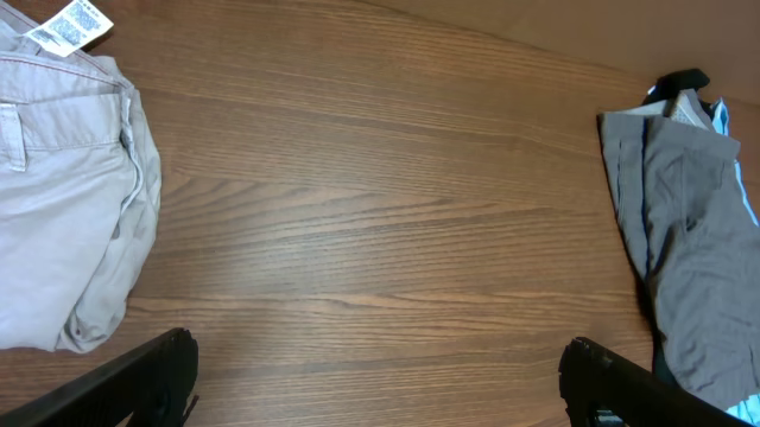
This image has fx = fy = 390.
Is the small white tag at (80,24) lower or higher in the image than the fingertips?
higher
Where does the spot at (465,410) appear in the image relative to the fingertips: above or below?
below
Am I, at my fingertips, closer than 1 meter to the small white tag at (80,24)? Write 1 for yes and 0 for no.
1
